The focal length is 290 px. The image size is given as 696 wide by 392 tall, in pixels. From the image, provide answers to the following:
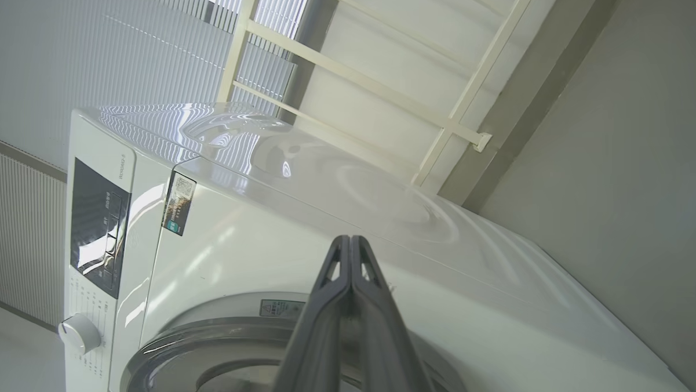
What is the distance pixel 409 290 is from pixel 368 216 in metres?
0.122

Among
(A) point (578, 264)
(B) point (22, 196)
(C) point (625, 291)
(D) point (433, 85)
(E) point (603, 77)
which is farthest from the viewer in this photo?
(B) point (22, 196)

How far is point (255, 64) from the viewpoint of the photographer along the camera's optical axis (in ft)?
3.376

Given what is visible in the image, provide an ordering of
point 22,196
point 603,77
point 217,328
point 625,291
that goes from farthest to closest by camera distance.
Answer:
1. point 22,196
2. point 603,77
3. point 625,291
4. point 217,328

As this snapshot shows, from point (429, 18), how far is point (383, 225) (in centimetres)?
85.4

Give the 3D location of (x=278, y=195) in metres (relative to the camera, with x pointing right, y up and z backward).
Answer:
(-0.079, 0.001, -0.322)

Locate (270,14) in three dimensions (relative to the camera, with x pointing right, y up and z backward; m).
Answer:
(-0.272, 0.634, -0.988)

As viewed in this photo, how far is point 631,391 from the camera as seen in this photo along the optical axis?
31.0 centimetres

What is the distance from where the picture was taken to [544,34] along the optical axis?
96.1 centimetres

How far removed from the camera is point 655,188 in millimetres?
521

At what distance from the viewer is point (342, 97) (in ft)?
3.413

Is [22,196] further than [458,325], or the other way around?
[22,196]

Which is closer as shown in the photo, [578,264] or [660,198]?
[660,198]

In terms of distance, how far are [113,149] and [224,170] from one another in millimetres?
109

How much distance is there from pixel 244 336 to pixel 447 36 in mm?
1041

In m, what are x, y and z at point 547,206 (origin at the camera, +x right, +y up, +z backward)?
(0.522, -0.027, -0.754)

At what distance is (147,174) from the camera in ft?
0.913

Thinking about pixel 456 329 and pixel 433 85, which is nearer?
pixel 456 329

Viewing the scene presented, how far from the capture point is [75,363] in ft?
1.385

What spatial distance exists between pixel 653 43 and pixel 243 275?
998 mm

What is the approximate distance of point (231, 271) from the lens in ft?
0.981

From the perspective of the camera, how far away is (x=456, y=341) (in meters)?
0.295
